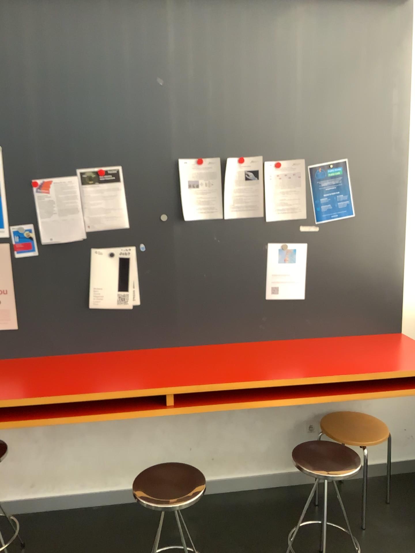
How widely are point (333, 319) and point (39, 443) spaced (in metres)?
1.70

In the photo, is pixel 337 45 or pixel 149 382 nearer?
pixel 149 382

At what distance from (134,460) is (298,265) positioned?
139 centimetres

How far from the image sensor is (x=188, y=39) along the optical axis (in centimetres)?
221

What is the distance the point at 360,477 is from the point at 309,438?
33 centimetres

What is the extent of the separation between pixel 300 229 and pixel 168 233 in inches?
26.9

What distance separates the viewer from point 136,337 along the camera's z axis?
237cm

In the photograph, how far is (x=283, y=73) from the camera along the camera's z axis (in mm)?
2289

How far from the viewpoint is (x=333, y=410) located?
8.71 ft

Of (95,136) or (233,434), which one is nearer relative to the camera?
(95,136)

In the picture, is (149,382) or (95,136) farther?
(95,136)

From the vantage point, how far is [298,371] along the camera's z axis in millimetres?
2084

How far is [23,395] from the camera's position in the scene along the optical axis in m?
1.87

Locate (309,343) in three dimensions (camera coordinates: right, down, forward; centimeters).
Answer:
(53, 38, 240)

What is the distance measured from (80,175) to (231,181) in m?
0.73

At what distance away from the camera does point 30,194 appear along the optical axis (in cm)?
221

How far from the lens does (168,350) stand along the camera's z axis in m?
2.34

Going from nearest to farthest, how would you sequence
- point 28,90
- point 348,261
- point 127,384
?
point 127,384
point 28,90
point 348,261

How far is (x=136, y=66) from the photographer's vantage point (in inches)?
86.2

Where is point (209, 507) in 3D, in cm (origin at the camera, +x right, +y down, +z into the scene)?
(2, 128, 251)

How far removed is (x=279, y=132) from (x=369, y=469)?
6.62 ft

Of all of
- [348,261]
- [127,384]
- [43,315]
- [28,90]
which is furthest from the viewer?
[348,261]

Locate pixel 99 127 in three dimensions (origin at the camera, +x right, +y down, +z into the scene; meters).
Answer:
(-0.51, -0.68, 2.21)
